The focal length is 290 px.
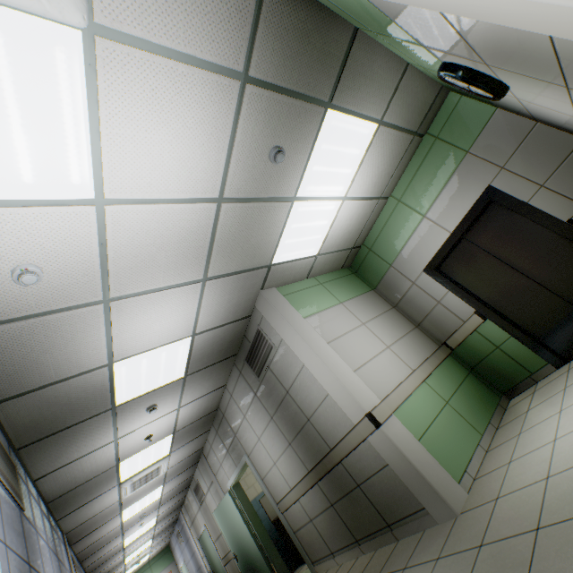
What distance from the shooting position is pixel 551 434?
2.58 metres

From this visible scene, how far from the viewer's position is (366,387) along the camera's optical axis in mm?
3516

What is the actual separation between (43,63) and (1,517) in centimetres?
304

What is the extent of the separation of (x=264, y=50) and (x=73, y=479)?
6.09 metres

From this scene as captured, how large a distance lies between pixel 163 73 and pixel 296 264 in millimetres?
2937

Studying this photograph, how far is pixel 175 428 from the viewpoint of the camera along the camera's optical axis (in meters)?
5.62

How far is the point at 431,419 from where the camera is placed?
3500 mm

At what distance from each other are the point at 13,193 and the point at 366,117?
3.30m

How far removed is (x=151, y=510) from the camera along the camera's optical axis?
8.36 meters

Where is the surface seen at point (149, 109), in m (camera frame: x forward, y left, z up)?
(1.90, 0.91, 1.17)

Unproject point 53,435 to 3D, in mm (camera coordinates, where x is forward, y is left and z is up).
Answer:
(3438, 2798, -1789)

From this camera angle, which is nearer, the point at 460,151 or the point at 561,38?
the point at 561,38

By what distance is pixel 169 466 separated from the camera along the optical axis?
6832mm

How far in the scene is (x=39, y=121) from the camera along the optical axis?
1612 millimetres

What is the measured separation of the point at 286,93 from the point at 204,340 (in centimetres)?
322

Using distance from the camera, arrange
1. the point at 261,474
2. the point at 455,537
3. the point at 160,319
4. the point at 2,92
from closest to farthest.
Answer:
the point at 2,92 < the point at 455,537 < the point at 160,319 < the point at 261,474

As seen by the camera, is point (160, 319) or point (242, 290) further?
point (242, 290)

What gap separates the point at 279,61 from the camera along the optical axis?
2.23m

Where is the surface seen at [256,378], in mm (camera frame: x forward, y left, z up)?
(4867, 510, -1559)

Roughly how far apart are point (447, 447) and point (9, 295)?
4.41 meters

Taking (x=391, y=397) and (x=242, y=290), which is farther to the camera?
(x=242, y=290)

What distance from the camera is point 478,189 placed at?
3.97 metres

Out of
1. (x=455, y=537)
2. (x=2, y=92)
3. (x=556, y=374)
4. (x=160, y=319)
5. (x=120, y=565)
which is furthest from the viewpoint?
(x=120, y=565)
